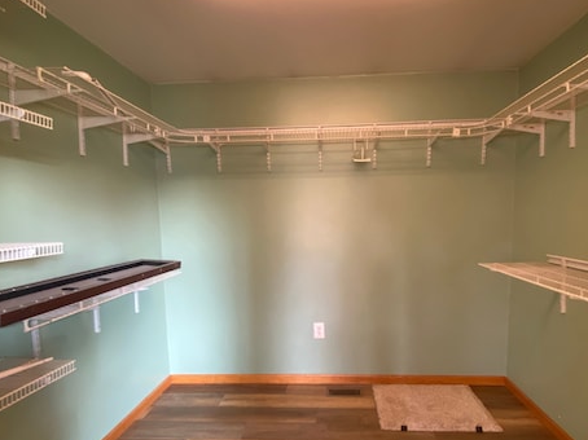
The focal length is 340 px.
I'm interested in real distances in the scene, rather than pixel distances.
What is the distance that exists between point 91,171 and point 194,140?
0.73 m

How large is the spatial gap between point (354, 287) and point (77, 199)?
1.84 meters

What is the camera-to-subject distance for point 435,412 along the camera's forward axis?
2.12 m

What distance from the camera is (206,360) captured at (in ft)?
8.95

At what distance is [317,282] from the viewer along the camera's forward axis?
2617 millimetres

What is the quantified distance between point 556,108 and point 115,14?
7.72ft

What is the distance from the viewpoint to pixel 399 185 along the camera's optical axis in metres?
2.55

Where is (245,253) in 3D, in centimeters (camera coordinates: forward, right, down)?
(267, -36, 27)

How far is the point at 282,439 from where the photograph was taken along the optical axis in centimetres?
196

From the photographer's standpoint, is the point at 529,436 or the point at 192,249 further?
the point at 192,249

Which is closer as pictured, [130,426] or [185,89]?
[130,426]

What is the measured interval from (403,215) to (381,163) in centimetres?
42

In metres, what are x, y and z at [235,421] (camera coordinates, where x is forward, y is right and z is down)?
(2.17, -0.38, 1.32)

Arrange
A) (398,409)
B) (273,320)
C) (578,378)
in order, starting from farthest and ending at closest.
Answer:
(273,320)
(398,409)
(578,378)

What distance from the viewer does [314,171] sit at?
261cm

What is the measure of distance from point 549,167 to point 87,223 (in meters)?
2.72

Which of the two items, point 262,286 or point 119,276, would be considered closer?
point 119,276

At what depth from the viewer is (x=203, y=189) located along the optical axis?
271cm

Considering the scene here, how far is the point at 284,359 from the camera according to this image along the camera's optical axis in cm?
265

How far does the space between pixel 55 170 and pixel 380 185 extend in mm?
1959

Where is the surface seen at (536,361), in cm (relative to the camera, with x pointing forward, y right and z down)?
(207, 160, 93)

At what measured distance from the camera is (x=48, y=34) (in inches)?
72.7

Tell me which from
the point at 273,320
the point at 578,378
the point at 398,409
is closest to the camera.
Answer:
the point at 578,378
